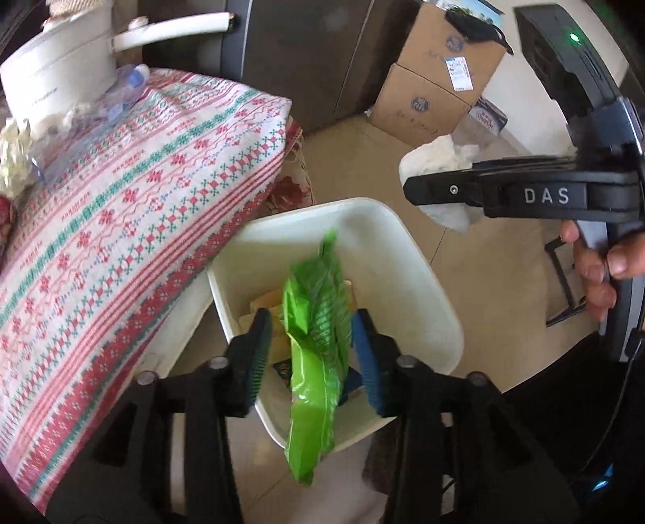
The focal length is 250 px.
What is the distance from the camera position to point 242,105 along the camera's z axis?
0.239 m

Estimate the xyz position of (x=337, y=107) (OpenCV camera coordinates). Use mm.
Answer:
(85, -502, 738)

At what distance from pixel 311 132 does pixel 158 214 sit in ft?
2.358

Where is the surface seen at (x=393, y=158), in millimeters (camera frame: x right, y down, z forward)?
(290, -344, 810)

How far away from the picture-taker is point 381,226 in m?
0.303

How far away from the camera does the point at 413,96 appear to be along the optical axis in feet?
2.425

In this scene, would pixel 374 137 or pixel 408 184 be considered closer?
pixel 408 184

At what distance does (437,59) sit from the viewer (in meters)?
0.581

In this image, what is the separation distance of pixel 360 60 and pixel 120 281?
2.786 ft

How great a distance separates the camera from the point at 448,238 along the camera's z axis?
691 millimetres

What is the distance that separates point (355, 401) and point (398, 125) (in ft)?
3.159

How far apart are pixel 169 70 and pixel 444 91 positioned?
0.864 metres

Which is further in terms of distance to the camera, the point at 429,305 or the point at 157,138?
the point at 429,305

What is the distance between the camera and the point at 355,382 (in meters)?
0.277

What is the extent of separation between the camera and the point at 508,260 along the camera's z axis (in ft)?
2.433

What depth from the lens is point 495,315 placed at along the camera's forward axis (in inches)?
23.45

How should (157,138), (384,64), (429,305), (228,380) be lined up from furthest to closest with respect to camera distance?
(384,64) → (429,305) → (157,138) → (228,380)
